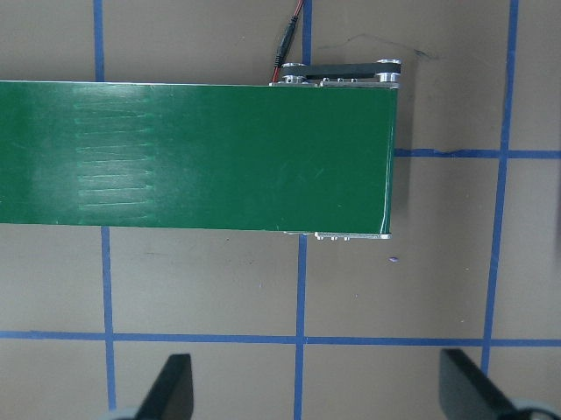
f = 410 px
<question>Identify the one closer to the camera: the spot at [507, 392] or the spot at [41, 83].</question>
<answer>the spot at [41, 83]</answer>
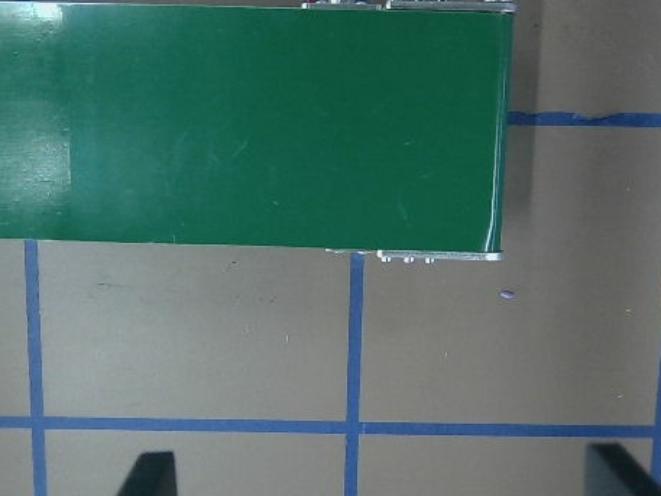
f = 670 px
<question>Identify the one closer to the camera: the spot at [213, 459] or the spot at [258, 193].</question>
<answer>the spot at [258, 193]</answer>
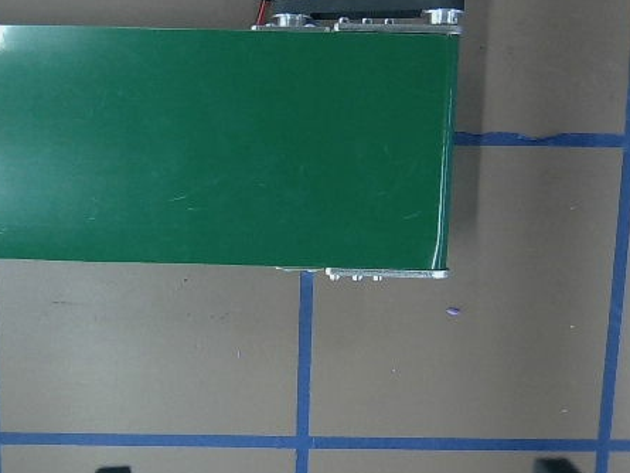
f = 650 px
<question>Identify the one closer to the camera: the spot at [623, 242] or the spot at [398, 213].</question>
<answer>the spot at [398, 213]</answer>
